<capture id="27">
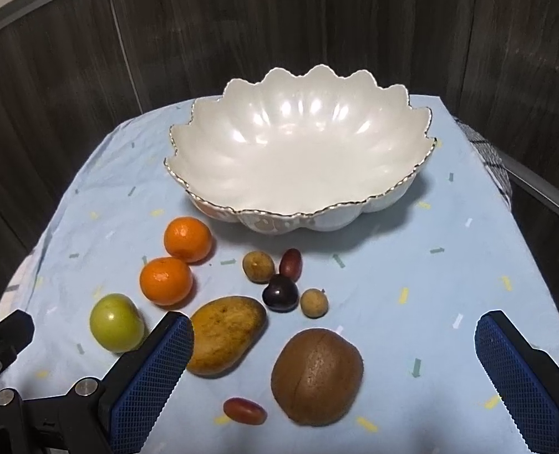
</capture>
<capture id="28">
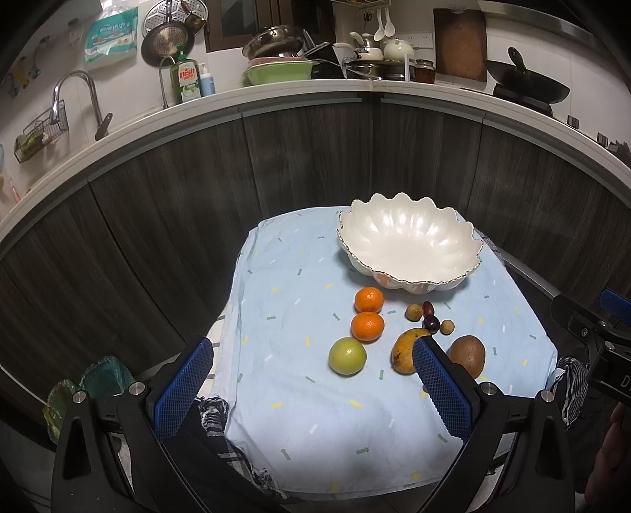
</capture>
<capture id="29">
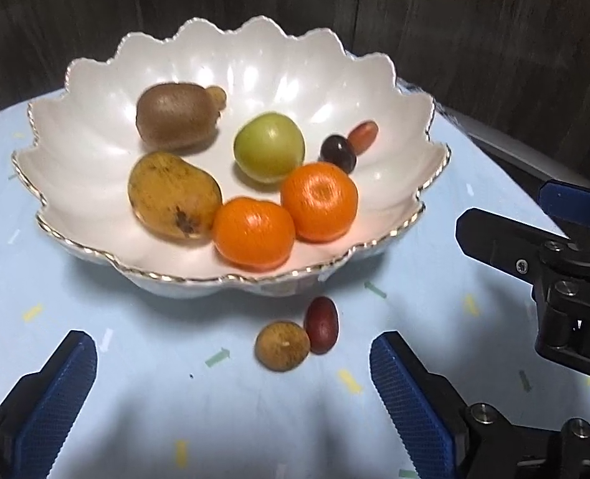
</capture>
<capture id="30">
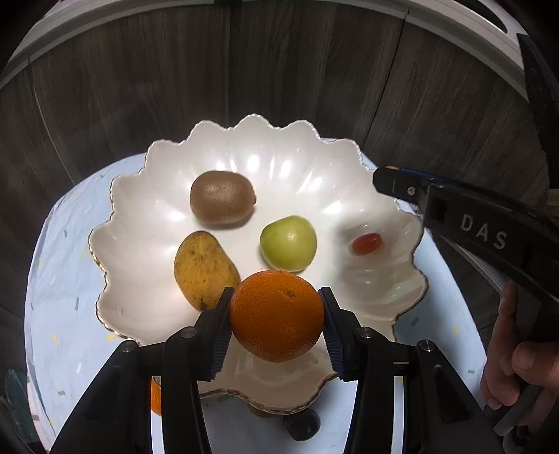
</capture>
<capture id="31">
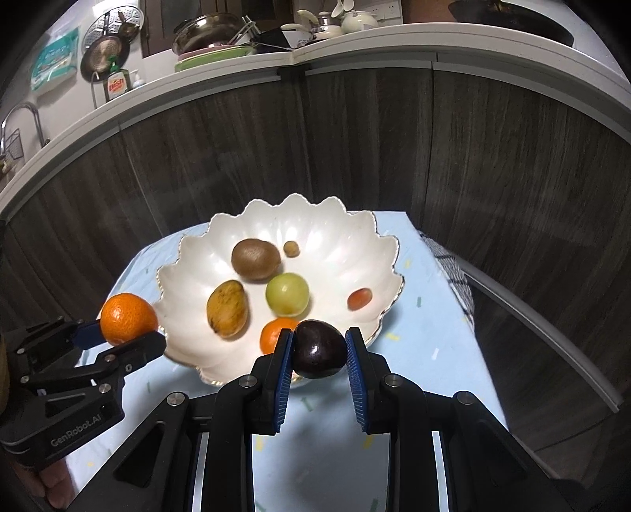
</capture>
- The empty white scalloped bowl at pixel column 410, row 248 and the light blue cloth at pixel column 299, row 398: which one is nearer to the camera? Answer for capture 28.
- the light blue cloth
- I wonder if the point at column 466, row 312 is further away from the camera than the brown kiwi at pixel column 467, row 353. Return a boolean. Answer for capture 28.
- true
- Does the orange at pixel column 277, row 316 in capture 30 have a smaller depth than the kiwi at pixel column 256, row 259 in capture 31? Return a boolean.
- true
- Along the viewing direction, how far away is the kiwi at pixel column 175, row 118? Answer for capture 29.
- about 24.8 cm
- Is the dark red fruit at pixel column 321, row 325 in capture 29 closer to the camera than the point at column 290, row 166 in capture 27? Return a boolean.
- true
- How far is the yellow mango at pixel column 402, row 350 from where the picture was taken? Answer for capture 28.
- about 28.1 cm
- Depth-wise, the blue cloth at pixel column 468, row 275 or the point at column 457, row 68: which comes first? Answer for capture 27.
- the blue cloth at pixel column 468, row 275
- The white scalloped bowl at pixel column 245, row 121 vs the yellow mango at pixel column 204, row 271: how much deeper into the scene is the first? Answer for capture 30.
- about 8.3 cm
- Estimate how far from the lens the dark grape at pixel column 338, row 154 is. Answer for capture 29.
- about 26.5 cm
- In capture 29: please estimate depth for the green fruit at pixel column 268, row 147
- about 23.7 cm
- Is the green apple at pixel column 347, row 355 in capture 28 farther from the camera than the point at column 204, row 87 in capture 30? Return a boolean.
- false
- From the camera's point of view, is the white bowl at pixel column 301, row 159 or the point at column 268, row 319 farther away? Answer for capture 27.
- the white bowl at pixel column 301, row 159
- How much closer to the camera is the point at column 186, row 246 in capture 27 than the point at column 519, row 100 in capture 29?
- 10.6 cm
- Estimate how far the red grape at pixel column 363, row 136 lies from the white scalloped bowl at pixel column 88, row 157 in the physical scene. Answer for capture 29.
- about 20.7 cm
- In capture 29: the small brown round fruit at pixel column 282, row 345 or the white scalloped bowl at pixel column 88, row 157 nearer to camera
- the small brown round fruit
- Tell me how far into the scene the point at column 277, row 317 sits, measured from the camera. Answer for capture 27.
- about 26.7 cm
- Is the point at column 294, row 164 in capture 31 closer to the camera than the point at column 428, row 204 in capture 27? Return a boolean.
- false
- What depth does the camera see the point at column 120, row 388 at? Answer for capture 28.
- about 46.5 cm
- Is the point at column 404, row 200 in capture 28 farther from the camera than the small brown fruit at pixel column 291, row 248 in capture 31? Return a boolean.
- true
